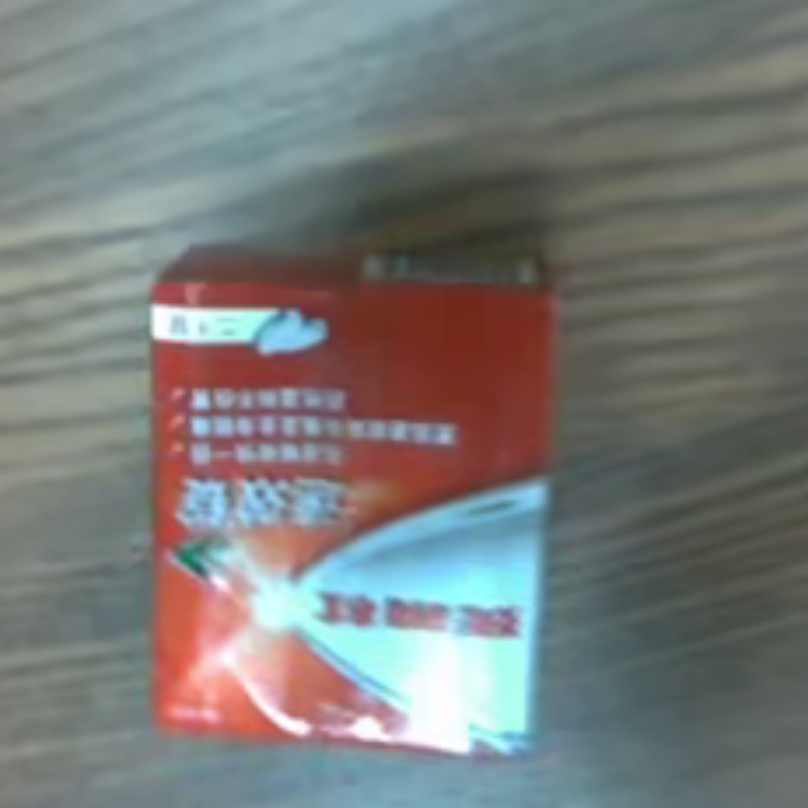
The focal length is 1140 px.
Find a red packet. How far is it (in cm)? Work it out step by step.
Pixel: (351, 369)
Edge pixels: (156, 495), (544, 509)
Span in the image = sqrt((544 - 156)**2 + (509 - 495)**2) = 388 px
Physical span ~ 6.3 cm
Depth = focal length * physical span / span in the image = 1140 * 6.3 / 388 = 18.5 cm
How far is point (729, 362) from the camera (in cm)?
22.2
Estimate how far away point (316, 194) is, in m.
0.221
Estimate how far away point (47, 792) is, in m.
0.248
